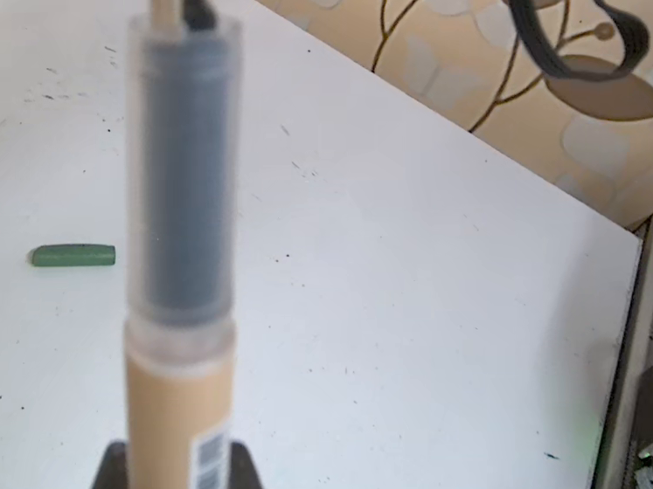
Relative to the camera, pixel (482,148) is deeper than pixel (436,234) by 0.11 m.
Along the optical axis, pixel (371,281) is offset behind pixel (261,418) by 0.10 m.
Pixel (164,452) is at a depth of 0.06 m.
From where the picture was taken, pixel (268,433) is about 0.39 m away.
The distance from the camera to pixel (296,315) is 0.45 m.
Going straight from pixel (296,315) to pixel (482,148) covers 0.32 m.
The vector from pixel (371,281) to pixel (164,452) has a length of 0.43 m.
